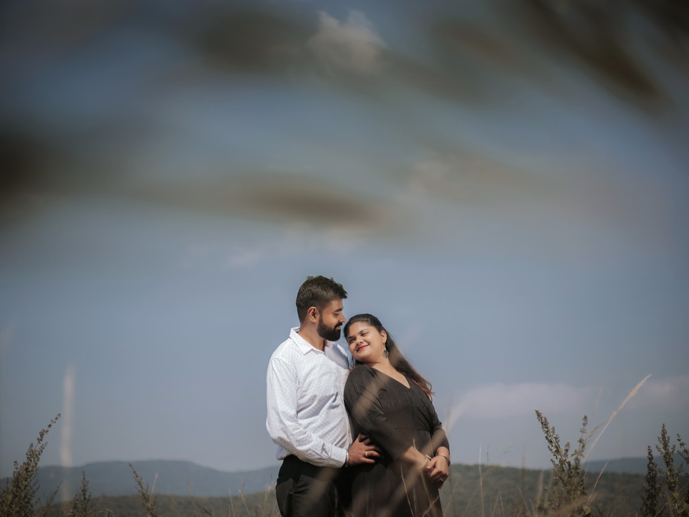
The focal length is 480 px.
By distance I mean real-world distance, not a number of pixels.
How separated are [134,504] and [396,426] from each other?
7.90m

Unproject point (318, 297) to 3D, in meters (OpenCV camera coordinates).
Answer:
(-0.24, 0.38, 4.48)

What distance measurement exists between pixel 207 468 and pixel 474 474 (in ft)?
23.4

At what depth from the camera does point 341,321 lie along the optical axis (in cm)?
448

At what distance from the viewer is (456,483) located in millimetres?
2720

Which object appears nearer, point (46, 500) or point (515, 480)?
point (46, 500)

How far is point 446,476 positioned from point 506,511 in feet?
4.56

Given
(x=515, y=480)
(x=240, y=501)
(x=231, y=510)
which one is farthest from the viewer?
(x=515, y=480)

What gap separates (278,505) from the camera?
3.81m

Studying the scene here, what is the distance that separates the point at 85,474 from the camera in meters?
4.65

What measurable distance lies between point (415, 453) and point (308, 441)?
867mm

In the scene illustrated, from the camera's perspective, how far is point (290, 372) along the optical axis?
158 inches

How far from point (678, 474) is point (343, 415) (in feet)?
8.89

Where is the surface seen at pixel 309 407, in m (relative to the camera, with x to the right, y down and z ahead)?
(-0.29, 1.24, 3.93)

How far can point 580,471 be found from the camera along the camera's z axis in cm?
297

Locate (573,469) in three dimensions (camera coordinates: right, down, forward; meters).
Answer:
(1.42, 1.33, 2.98)

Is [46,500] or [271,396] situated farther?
[46,500]

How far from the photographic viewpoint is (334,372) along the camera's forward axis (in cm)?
418

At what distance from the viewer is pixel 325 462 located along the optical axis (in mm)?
3706

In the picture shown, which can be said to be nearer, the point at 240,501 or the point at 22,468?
the point at 22,468

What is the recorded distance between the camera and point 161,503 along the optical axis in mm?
8008

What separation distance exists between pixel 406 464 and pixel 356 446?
423 mm

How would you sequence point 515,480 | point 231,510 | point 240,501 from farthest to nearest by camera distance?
point 515,480
point 240,501
point 231,510
